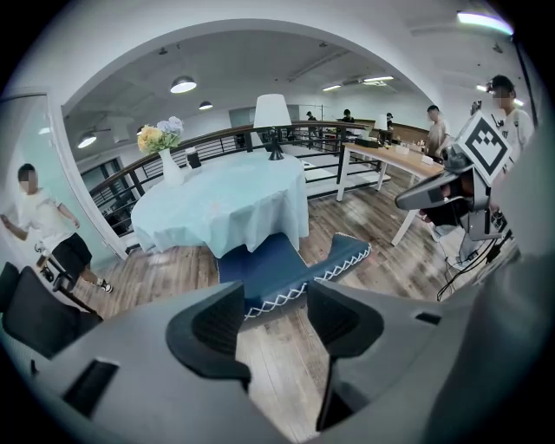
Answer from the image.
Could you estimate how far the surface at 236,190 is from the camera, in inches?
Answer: 17.6 inches
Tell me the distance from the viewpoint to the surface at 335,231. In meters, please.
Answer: 1.274 meters
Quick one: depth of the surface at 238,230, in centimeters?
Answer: 39.6 centimeters
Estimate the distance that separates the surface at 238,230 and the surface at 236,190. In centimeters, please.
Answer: 14.8 centimeters
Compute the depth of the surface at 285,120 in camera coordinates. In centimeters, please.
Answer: 61.5 centimeters
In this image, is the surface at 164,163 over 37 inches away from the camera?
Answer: no
